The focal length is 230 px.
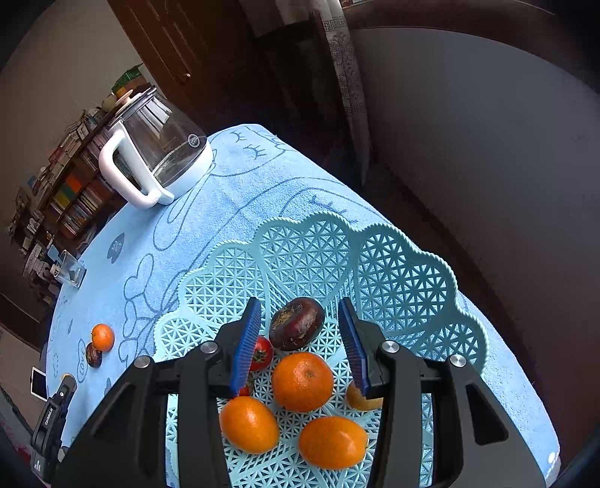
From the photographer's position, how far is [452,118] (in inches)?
18.17

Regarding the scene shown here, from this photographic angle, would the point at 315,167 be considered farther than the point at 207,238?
Yes

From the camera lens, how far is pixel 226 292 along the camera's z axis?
176 millimetres

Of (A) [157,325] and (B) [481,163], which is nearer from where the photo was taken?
(A) [157,325]

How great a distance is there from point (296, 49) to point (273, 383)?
1099mm

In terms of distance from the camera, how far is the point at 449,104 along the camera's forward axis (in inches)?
17.36

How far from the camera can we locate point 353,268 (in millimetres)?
154

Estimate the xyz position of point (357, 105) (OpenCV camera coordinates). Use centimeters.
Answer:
(25.6, -59.4, 82.6)

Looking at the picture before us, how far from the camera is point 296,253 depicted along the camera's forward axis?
169mm

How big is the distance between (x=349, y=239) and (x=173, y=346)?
156 mm

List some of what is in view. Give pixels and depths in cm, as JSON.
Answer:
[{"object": "basket", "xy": [405, 270], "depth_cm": 12.7}]

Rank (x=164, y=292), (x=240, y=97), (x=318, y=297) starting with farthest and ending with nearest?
(x=240, y=97) → (x=164, y=292) → (x=318, y=297)

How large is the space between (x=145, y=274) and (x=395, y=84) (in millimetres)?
883

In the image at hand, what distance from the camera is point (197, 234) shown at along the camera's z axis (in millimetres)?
272

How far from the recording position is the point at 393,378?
58mm

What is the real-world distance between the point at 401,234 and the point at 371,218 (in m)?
0.089

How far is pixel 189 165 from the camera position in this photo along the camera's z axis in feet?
1.093

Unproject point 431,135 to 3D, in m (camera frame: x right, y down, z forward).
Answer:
(0.440, -0.362, 0.601)
